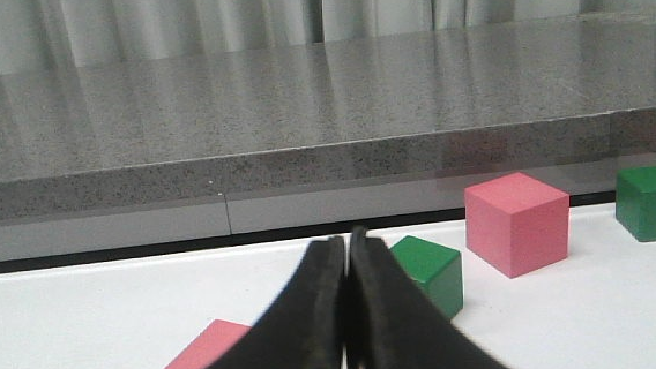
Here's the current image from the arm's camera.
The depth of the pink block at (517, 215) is 44.9cm.
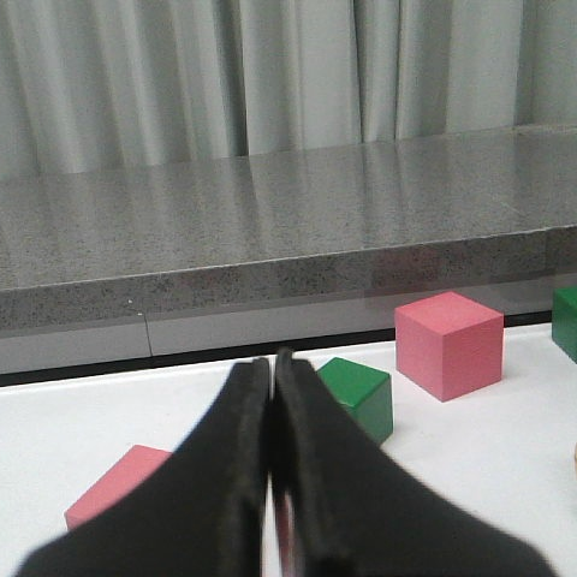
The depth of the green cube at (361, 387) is 40.6cm.
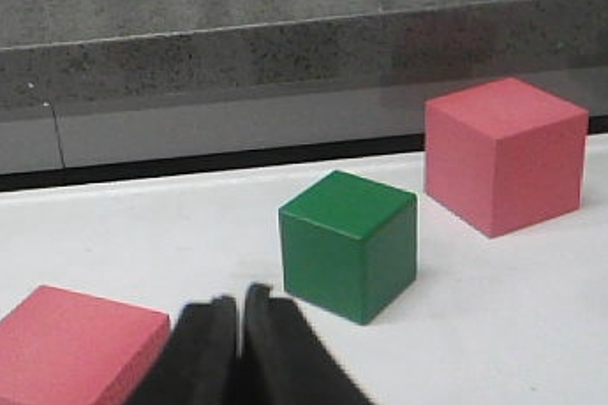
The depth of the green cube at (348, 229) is 39.1cm.
